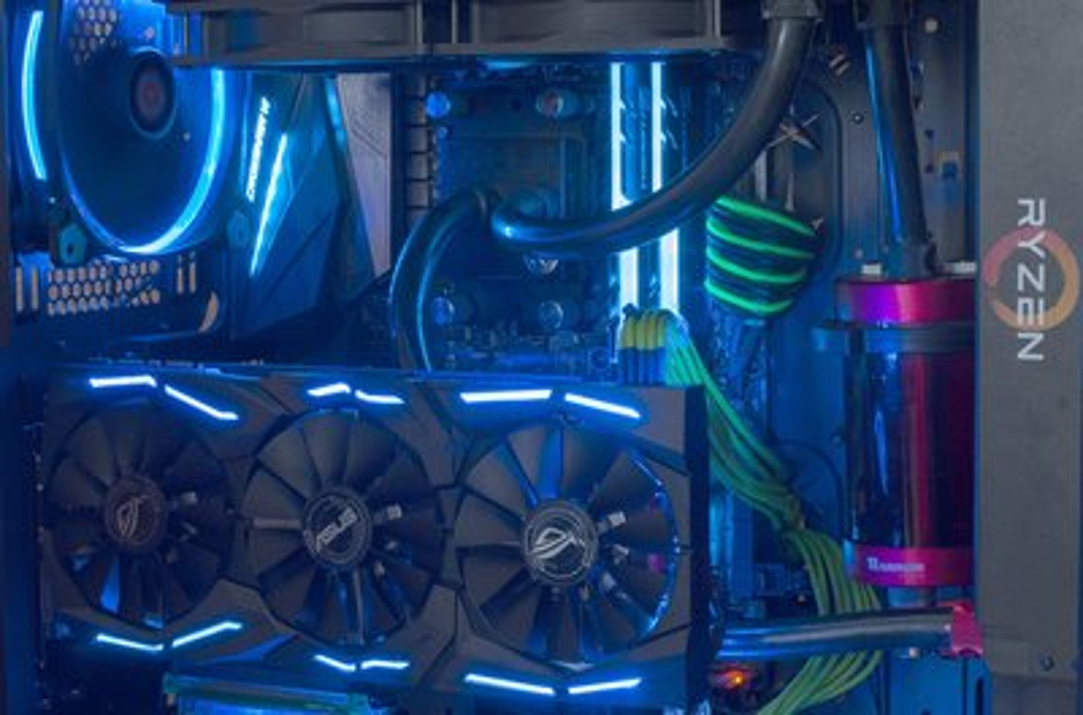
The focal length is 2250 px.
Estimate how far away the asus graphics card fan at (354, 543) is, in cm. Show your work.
Opposite edges: (341, 411), (343, 647)
True size ≈ 9.0 cm
Size in the image = sqrt((343 - 341)^2 + (647 - 411)^2) = 236 px
Depth = focal length * true size / size in the image = 2250 * 9.0 / 236 = 85.8 cm
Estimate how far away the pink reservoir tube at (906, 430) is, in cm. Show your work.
Opposite edges: (906, 278), (904, 587)
True size ≈ 11.5 cm
Size in the image = sqrt((906 - 904)^2 + (587 - 278)^2) = 309 px
Depth = focal length * true size / size in the image = 2250 * 11.5 / 309 = 83.7 cm
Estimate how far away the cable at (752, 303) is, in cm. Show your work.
Opposite edges: (704, 285), (792, 303)
True size ≈ 3.7 cm
Size in the image = sqrt((792 - 704)^2 + (303 - 285)^2) = 90 px
Depth = focal length * true size / size in the image = 2250 * 3.7 / 90 = 92.5 cm
